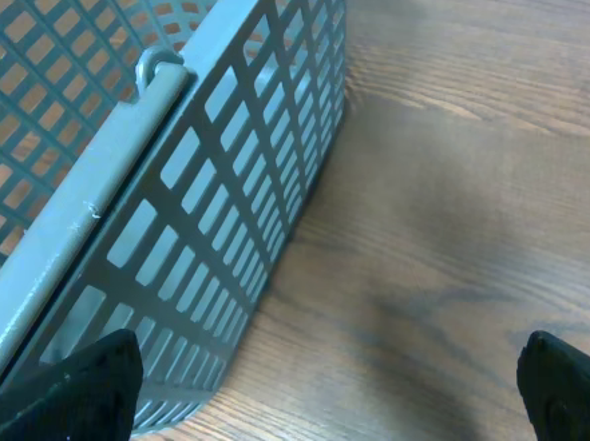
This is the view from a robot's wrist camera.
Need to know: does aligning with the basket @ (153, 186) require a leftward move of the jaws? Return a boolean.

true

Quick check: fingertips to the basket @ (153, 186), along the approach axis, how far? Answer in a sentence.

Looking down the gripper's axis, the fingertips are behind the basket @ (153, 186) by 57 millimeters.

